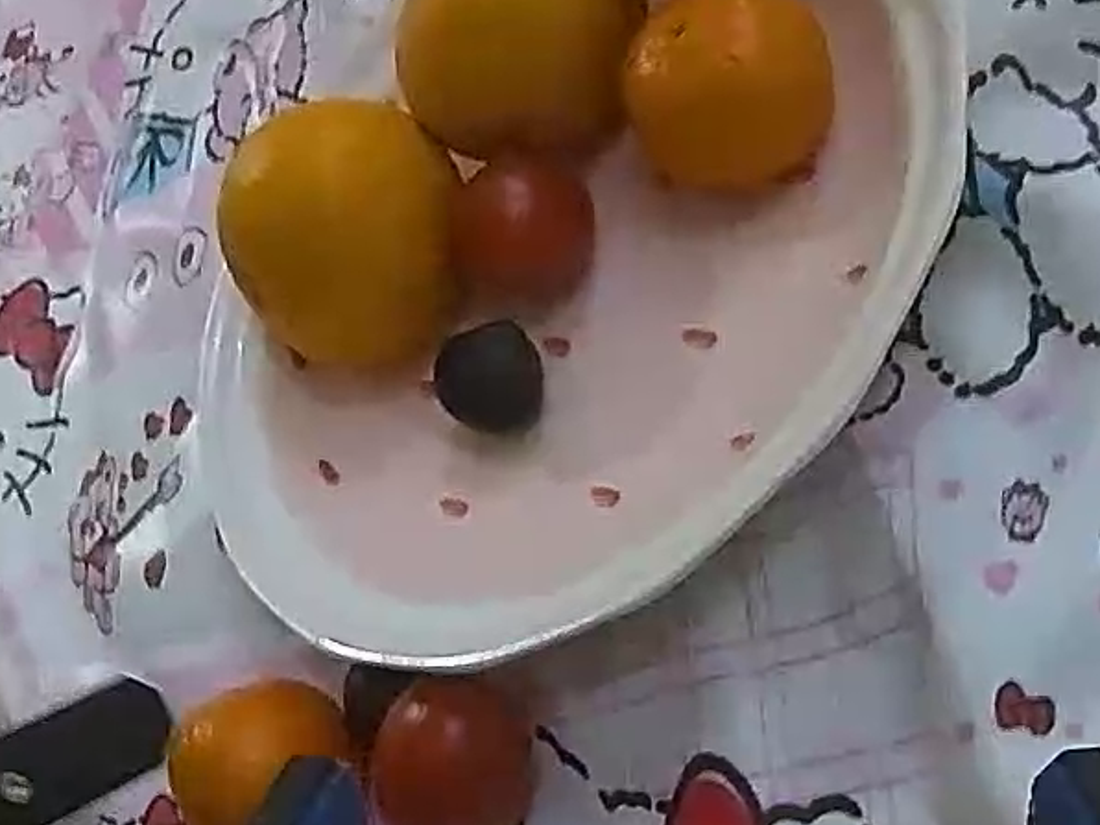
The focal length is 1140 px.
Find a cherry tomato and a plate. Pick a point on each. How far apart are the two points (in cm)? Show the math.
Cherry tomato: at (521, 211), depth: about 23.5 cm
Plate: at (726, 336), depth: about 22.3 cm
Offset in the image plane: about 5.2 cm
Depth offset = 23.5 - 22.3 = 1.2 cm
Straight-line distance = sqrt(offset in the image plane^2 + depth offset^2) = sqrt(5.2^2 + 1.2^2) = 5.3 cm
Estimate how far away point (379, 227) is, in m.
0.233
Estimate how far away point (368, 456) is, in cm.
25.9
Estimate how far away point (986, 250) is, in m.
0.193
